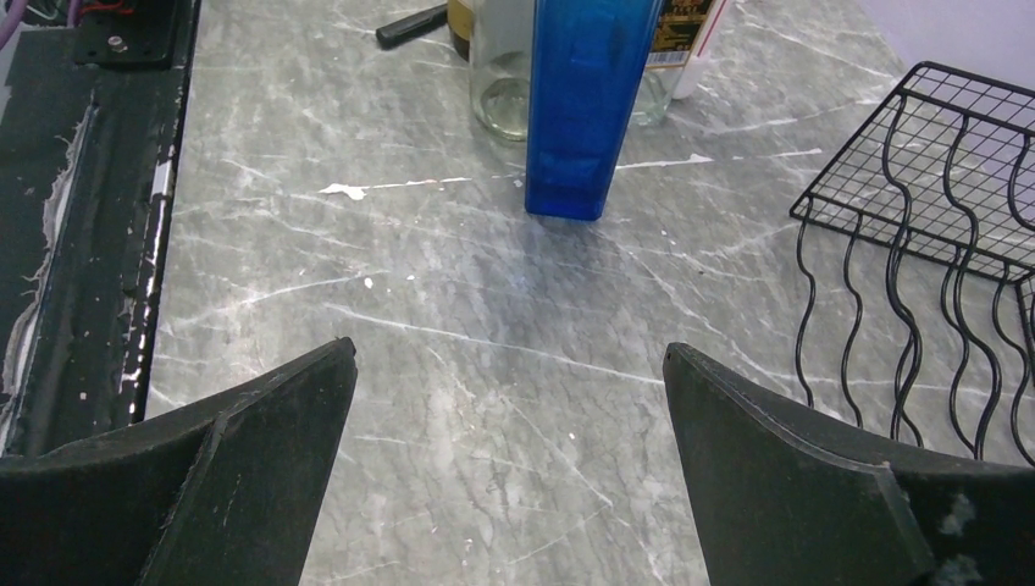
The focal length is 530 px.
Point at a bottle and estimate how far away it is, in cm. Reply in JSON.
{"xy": [595, 33], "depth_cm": 27.6}
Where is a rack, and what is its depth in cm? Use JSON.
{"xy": [922, 189], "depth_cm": 47.7}
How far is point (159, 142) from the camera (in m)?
0.405
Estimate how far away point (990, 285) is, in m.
0.432
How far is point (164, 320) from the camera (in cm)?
34.0
